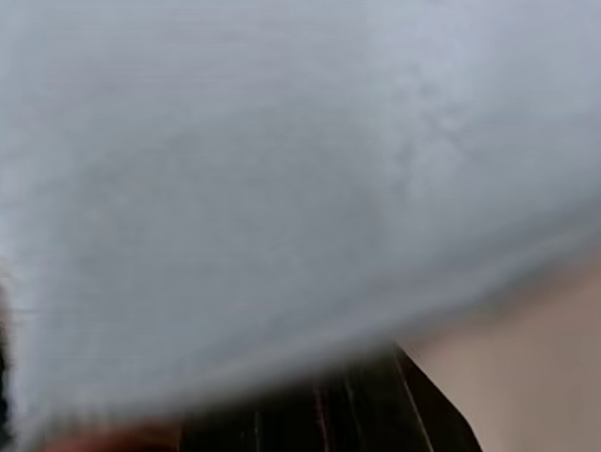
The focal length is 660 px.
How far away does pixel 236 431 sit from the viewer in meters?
0.067

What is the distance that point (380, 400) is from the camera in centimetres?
7.3

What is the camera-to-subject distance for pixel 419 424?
0.232ft

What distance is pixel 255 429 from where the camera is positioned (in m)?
0.067
